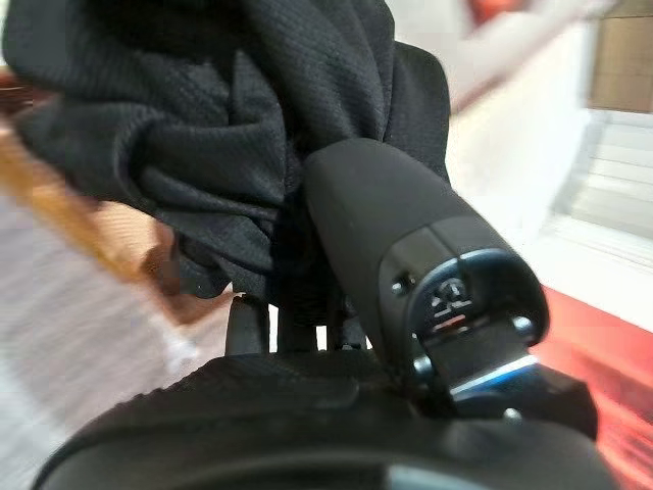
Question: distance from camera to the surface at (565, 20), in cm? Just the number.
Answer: 44.2

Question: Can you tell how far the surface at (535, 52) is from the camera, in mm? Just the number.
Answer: 454

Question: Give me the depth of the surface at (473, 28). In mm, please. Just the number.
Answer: 364

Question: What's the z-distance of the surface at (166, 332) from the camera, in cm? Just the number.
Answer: 75.4

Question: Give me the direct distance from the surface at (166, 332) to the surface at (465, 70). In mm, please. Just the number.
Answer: 792

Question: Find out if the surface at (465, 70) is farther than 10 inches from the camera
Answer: yes

